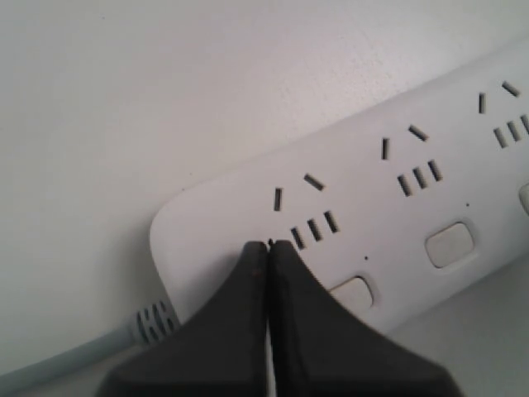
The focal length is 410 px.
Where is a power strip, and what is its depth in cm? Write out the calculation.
Position in the image: (364, 193)
Endpoints: (330, 128), (414, 314)
Size in pixels = sqrt((414 - 330)^2 + (314 - 128)^2) = 204 px
Physical size: about 6.9 cm
Distance = focal length * physical size / size in pixels = 410 * 6.9 / 204 = 13.9 cm
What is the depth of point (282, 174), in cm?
13.6
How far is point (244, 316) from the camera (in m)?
0.08
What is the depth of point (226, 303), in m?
0.08
